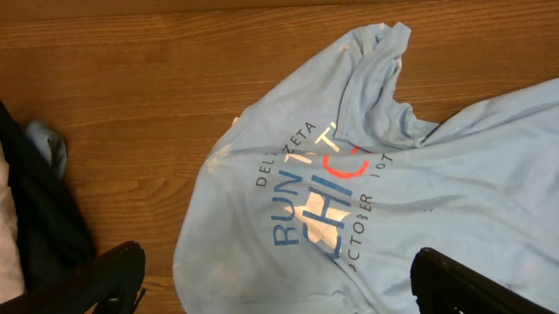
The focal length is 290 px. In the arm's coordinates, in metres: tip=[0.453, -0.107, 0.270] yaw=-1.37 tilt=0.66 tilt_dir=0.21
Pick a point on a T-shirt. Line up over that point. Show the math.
T-shirt: pixel (342, 183)
Going straight down, the gripper lands at: (281, 228)
Error right in the picture ≈ 0.078 m
Error up in the picture ≈ 0.057 m
Picture right, in the arm's axes = (cos(yaw), sin(yaw)) = (cos(-1.37), sin(-1.37)) = (0.199, -0.980)
Picture up, in the arm's axes = (-sin(yaw), cos(yaw)) = (0.980, 0.199)
Move = error right * picture right + error up * picture up = 0.078 * (0.199, -0.980) + 0.057 * (0.980, 0.199) = (0.071, -0.065) m
Goal = tip + move = (0.453, -0.107) + (0.071, -0.065) = (0.524, -0.172) m
Distance to move = sqrt(0.071^2 + (-0.065)^2) = 0.096 m
Lined up before the move (within 0.02 m)? 0.096 >= 0.02, so no
